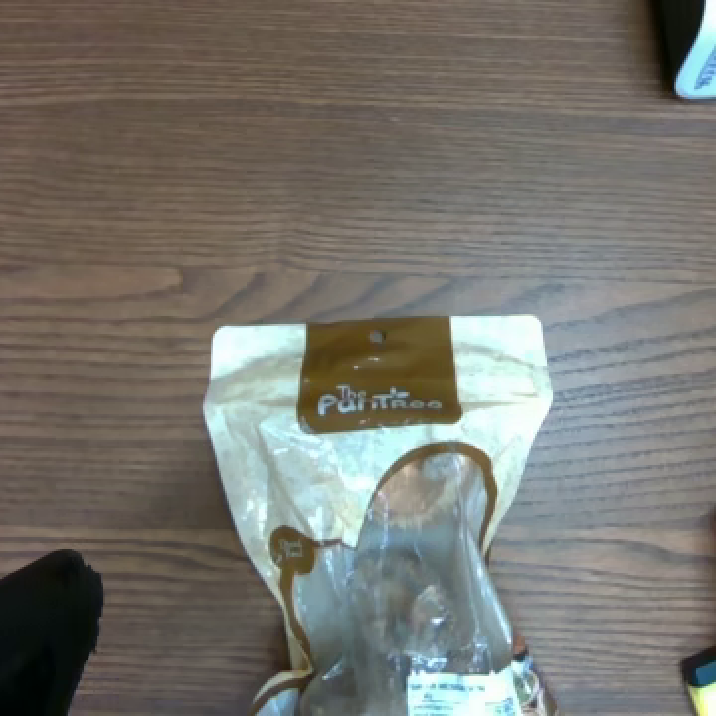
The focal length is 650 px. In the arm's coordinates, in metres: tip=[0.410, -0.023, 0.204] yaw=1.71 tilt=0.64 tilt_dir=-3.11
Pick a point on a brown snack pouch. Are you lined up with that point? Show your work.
Brown snack pouch: pixel (372, 416)
Where the gripper would land if lowered vertically: (402, 514)
Error right in the picture ~ -0.013 m
Error up in the picture ~ 0.041 m
Picture right, in the arm's axes = (cos(yaw), sin(yaw)) = (cos(1.71), sin(1.71)) = (-0.139, 0.990)
Picture up, in the arm's axes = (-sin(yaw), cos(yaw)) = (-0.990, -0.139)
Move = error right * picture right + error up * picture up = -0.013 * (-0.139, 0.990) + 0.041 * (-0.990, -0.139) = (-0.039, -0.019) m
Target = tip + move = (0.410, -0.023) + (-0.039, -0.019) = (0.371, -0.042) m
Length of the move = sqrt((-0.039)**2 + (-0.019)**2) = 0.043 m
Lined up (within 0.02 m)? 0.043 >= 0.02, so no
